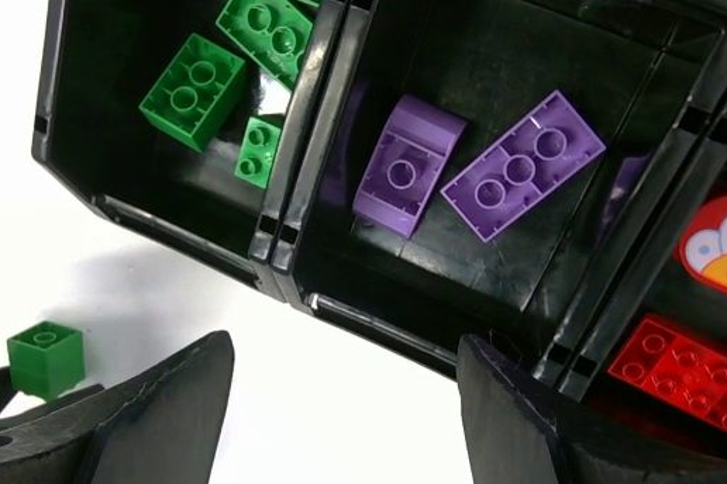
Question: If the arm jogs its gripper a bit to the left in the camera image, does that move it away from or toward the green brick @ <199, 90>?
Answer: toward

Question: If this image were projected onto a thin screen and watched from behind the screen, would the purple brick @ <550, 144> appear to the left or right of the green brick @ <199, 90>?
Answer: left

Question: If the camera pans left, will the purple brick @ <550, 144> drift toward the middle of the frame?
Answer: no

